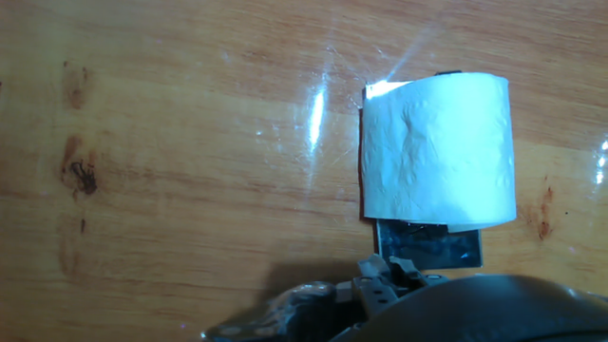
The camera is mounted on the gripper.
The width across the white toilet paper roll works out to 12.2 centimeters.
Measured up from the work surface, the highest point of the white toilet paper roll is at 11.4 centimeters.
